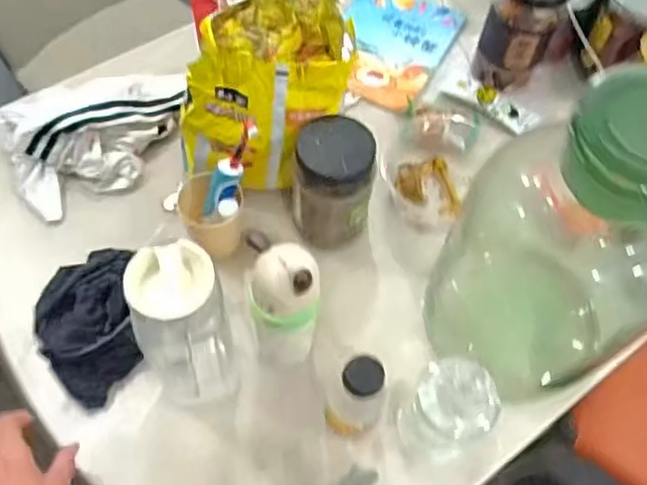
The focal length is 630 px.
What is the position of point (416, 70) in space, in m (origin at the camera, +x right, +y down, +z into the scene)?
(0.145, -0.269, 0.980)

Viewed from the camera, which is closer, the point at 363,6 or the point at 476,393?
the point at 476,393

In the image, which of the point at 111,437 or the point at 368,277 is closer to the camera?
the point at 111,437

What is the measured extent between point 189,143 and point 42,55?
31.19 inches

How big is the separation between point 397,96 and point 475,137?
13.5 cm

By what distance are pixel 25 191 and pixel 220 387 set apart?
0.375 meters

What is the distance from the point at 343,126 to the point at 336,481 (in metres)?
0.399

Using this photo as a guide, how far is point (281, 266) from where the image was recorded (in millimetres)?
572

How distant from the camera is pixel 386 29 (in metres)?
1.023

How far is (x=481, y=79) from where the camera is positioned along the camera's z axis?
99.4 centimetres

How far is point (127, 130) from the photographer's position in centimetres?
84.7

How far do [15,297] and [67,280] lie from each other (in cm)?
8.1

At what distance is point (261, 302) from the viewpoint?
1.981 feet

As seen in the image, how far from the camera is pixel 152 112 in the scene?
87.4 cm

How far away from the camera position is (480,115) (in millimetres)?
926

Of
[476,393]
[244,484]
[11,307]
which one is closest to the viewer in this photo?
[476,393]

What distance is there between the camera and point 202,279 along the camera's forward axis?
21.38 inches

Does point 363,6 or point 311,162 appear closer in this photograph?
point 311,162

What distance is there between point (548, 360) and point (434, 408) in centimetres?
19.6

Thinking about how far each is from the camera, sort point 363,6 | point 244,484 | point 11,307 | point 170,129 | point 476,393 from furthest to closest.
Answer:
1. point 363,6
2. point 170,129
3. point 11,307
4. point 244,484
5. point 476,393

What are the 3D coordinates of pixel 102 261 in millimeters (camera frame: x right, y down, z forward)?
(-271, 23, 770)

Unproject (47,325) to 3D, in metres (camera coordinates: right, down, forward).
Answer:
(-0.323, 0.097, 0.733)

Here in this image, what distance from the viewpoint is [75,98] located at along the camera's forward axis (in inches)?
33.23
